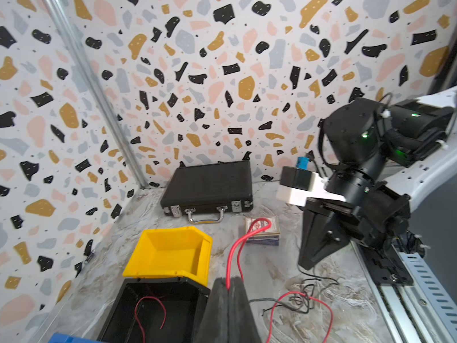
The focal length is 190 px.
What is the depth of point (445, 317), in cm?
34.3
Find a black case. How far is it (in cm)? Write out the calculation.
Position in the image: (209, 183)
Opposite edges: (165, 191), (251, 185)
Size in the image = sqrt((251 - 165)**2 + (191 - 185)**2) = 86 px
True size ~ 29.1 cm
Depth = focal length * true size / size in the image = 190 * 29.1 / 86 = 64.3 cm
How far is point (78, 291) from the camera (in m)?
0.488
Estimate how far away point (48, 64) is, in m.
0.519
